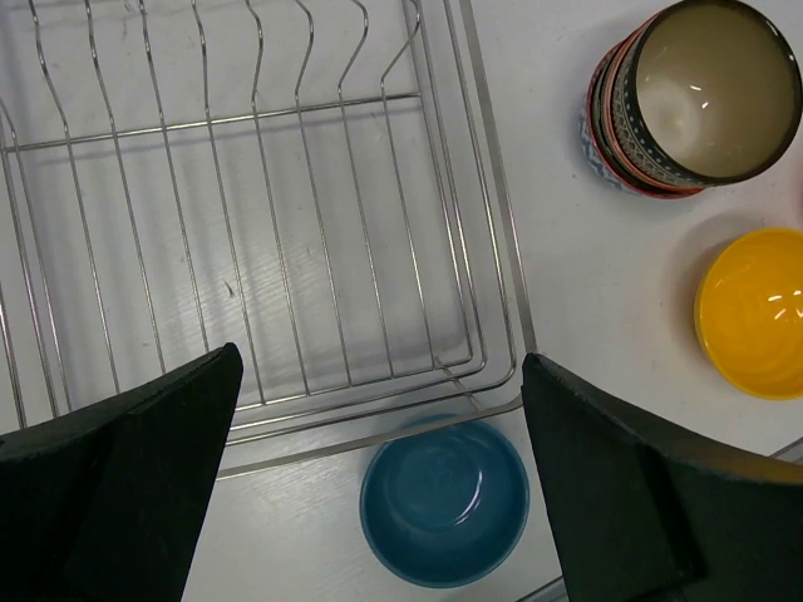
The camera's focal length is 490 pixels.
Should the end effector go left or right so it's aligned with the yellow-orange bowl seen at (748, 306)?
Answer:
Right
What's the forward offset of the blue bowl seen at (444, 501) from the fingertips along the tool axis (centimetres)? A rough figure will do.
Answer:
4 cm
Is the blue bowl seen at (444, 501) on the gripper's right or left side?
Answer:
Right
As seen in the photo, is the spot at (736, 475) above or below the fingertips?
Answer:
Below
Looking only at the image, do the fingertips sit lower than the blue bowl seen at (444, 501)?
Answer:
No
